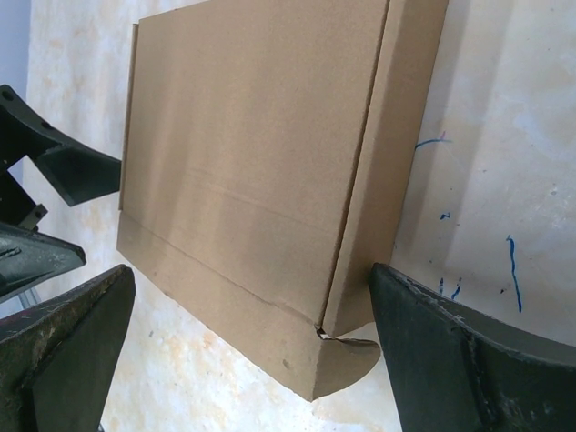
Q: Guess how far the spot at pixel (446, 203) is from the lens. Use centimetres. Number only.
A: 14.8
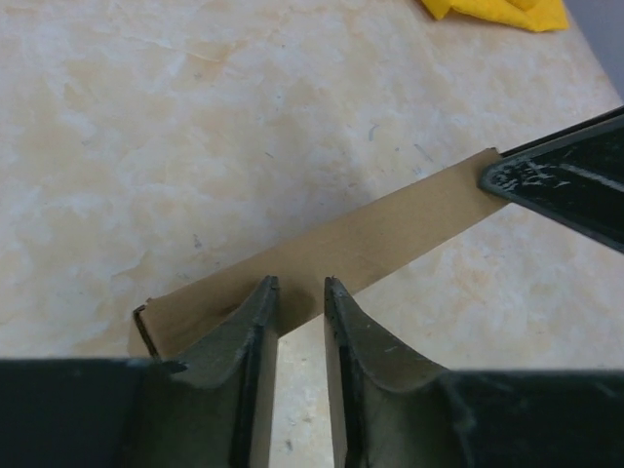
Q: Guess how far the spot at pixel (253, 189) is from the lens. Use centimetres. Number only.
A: 31.3
